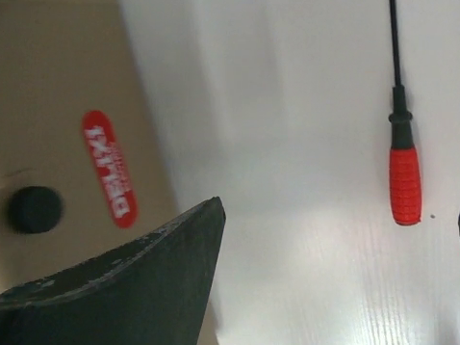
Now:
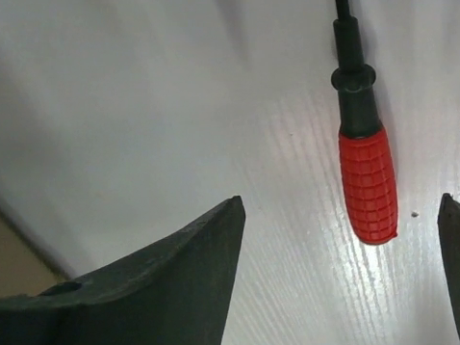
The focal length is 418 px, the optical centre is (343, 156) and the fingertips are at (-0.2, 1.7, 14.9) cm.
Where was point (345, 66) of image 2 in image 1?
[396, 110]
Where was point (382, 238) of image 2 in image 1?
[412, 219]
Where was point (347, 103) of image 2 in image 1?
[396, 129]
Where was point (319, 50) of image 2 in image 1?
[382, 105]
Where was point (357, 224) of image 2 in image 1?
[395, 208]
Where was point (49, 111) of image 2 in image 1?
[225, 130]
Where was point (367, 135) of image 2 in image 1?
[406, 148]
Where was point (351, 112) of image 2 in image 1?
[398, 133]
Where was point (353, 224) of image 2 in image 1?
[393, 208]
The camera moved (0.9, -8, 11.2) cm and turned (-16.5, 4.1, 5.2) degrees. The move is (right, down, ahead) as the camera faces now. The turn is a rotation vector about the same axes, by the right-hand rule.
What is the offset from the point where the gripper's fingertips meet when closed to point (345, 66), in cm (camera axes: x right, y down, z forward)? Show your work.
In image 1: (396, 110)
Lens distortion: small
Corrected for the turn = (396, 110) rotated by (16.5, -4.1, -5.2) degrees = (358, -22)
Parallax in y = -22 − 66 = -88 px
Pixels from centre = -22 − 156 = -178 px
Depth = (focal length × move down − pixels from centre × move ahead) ÷ parallax = (418 × (-8) − (-178) × 11.2) ÷ (-88) = (-3344 − (-1993.6)) ÷ (-88) = -1350.4 ÷ (-88) = 15.3 cm
Right of the camera = (x − centre x) × depth ÷ focal length = (345 − 343) × 15.3 ÷ 418 = 0.1 cm
Down from the camera = (y − centre y) × depth ÷ focal length = (66 − 156) × 15.3 ÷ 418 = -3.3 cm
Offset = (right, down, depth) − fingertips = (0.1, -3.3, 15.3) − (-0.2, 1.7, 14.9) = (0.3, -5.0, 0.4) cm
Is that point where the fingertips would close? no
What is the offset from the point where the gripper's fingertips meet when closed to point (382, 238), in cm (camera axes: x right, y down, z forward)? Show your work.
In image 1: (412, 219)
Lens distortion: small
Corrected for the turn = (412, 219) rotated by (16.5, -4.1, -5.2) degrees = (381, 93)
Parallax in y = 93 − 238 = -145 px
Pixels from centre = 93 − 156 = -63 px
Depth = (focal length × move down − pixels from centre × move ahead) ÷ parallax = (418 × (-8) − (-63) × 11.2) ÷ (-145) = (-3344 − (-705.6)) ÷ (-145) = -2638.4 ÷ (-145) = 18.2 cm
Right of the camera = (x − centre x) × depth ÷ focal length = (382 − 343) × 18.2 ÷ 418 = 1.7 cm
Down from the camera = (y − centre y) × depth ÷ focal length = (238 − 156) × 18.2 ÷ 418 = 3.6 cm
Offset = (right, down, depth) − fingertips = (1.7, 3.6, 18.2) − (-0.2, 1.7, 14.9) = (1.9, 1.9, 3.3) cm
Is that point where the fingertips would close? no
